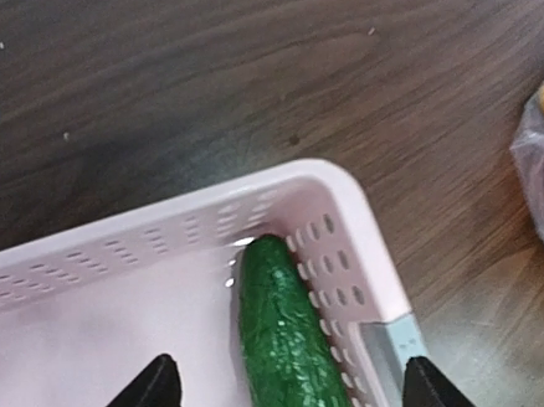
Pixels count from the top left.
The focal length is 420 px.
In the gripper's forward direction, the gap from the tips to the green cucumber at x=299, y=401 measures 0.041 meters.
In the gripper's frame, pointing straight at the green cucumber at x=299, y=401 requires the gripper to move down.
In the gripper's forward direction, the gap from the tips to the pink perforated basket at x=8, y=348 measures 0.049 meters.
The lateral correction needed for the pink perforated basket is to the left.
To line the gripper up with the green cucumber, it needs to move 0.004 meters right.
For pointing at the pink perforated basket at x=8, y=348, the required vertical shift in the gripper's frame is down.
